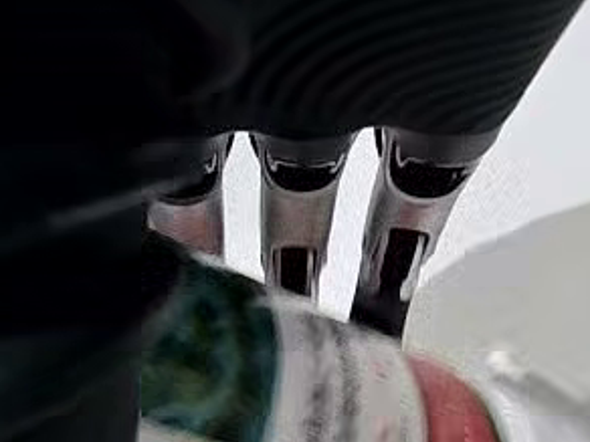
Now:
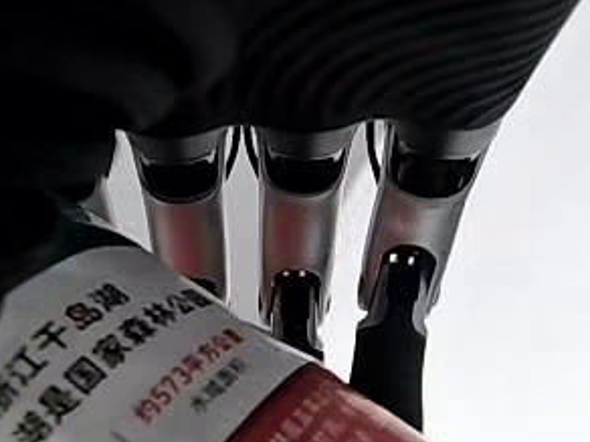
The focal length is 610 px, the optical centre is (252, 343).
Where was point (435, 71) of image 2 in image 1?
on the gripper
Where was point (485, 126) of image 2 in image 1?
on the gripper
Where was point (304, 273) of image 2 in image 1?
moved
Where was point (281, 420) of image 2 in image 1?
moved
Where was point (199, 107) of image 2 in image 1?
on the gripper
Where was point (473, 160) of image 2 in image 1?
on the gripper
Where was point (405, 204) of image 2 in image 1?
on the gripper
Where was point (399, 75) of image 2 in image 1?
on the gripper
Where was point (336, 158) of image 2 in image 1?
on the gripper
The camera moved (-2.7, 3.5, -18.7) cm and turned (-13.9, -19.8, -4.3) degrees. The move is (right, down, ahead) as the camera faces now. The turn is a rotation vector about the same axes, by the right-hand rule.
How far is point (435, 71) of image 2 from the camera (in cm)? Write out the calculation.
In image 1: it moves with the camera, so can't triangulate
Depth: about 7.2 cm
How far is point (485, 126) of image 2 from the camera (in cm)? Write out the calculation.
In image 1: it moves with the camera, so can't triangulate
Depth: about 9.4 cm
